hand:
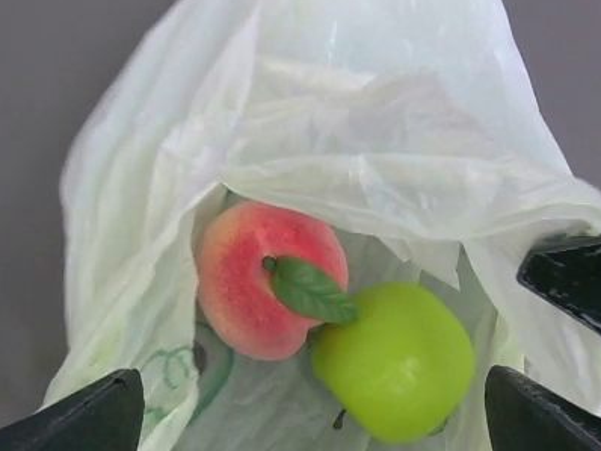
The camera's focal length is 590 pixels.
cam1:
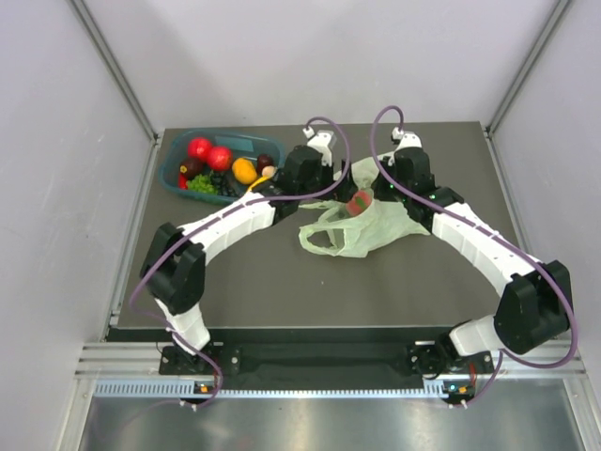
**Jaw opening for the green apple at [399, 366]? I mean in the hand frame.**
Approximately 2.7 inches

